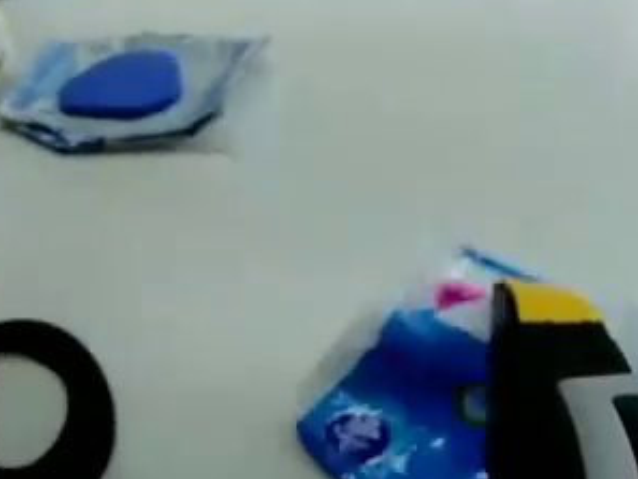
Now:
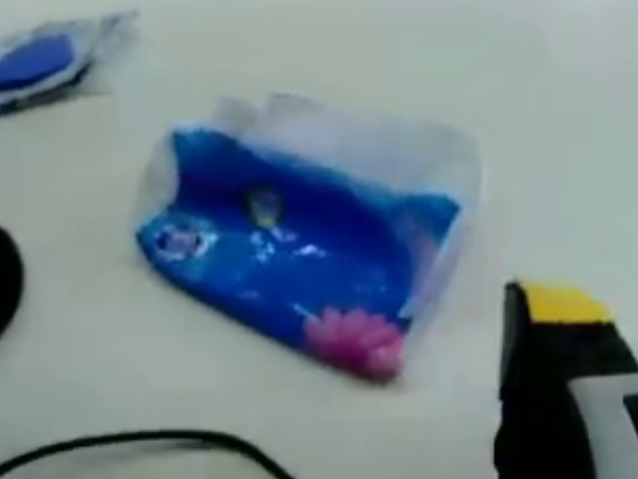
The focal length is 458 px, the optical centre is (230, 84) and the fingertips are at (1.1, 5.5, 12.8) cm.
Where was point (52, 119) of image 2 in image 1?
[154, 173]
